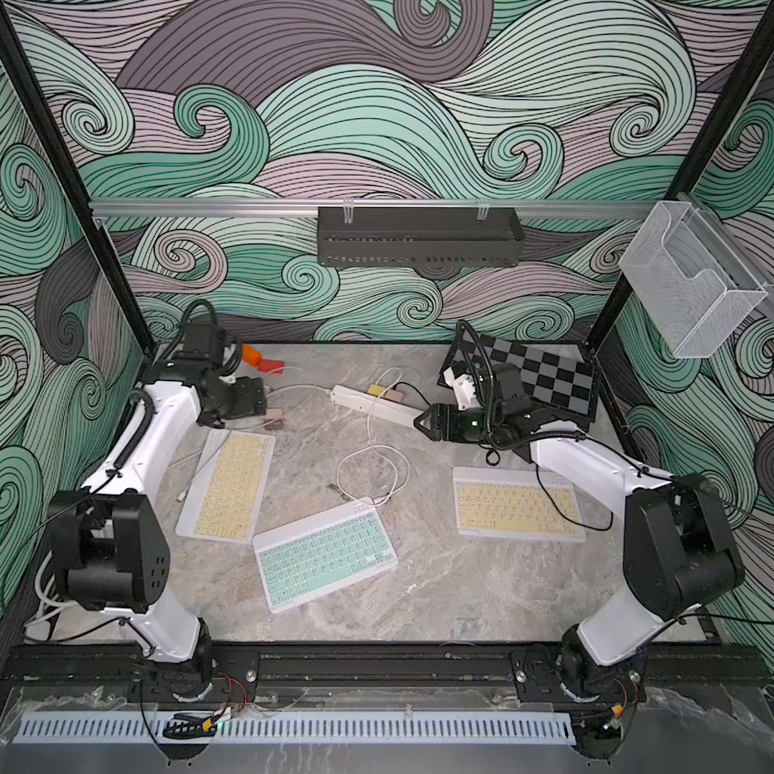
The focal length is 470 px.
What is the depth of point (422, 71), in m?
0.796
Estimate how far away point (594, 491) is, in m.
0.558
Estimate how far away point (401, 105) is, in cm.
83.9
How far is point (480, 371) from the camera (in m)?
0.744
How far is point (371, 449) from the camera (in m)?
1.026
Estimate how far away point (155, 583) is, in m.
0.483
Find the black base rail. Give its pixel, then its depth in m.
(393, 667), 0.770 m
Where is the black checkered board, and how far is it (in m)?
(562, 381), 1.108 m
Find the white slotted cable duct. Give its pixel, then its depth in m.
(36, 728), 0.709 m
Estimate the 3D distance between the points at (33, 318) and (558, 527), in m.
1.050
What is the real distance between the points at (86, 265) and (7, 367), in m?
0.333
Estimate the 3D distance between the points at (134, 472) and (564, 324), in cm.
113.7
